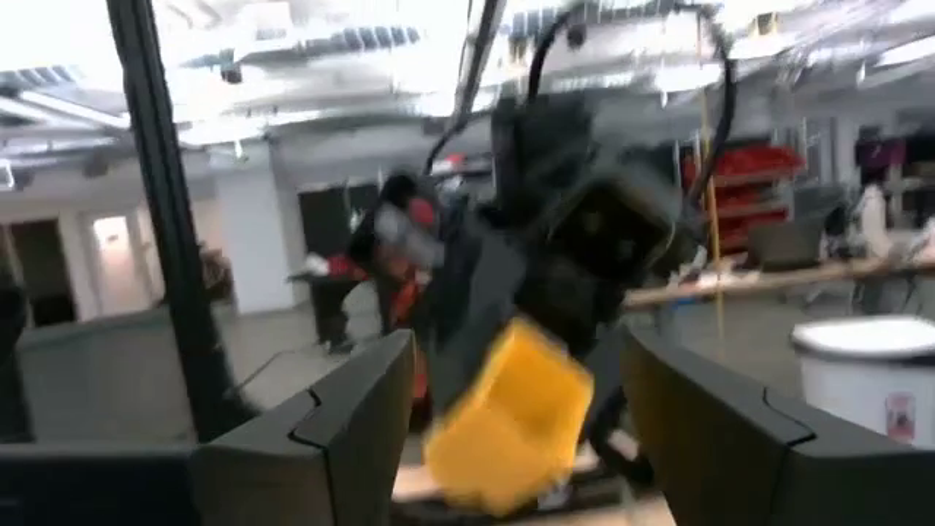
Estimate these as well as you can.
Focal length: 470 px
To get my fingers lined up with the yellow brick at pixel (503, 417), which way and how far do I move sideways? 0.2 cm left
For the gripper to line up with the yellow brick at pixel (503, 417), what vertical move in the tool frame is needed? 2.3 cm down
